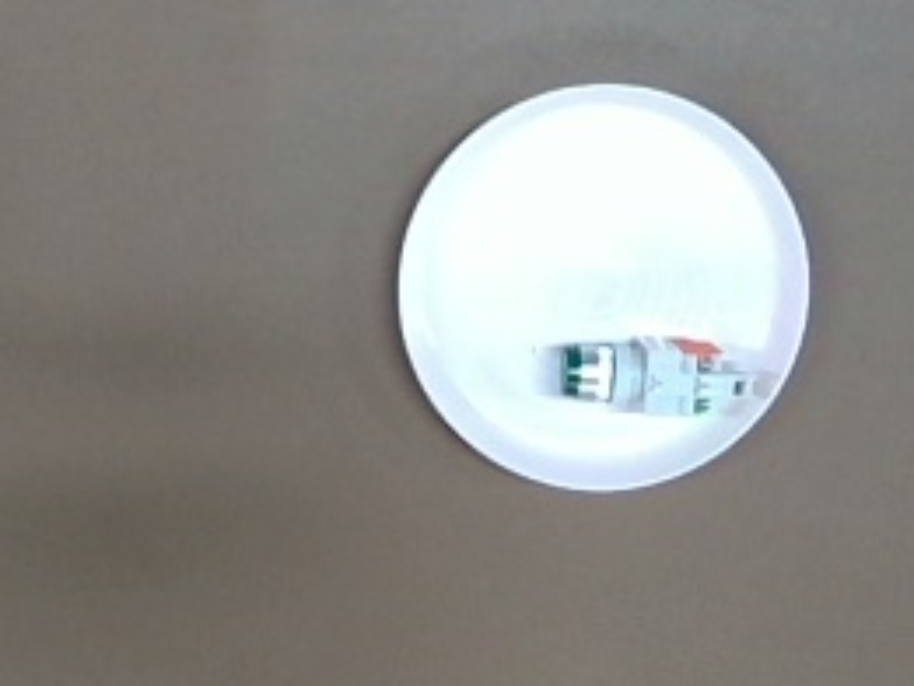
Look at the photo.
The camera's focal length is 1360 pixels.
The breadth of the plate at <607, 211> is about 18.4 cm.
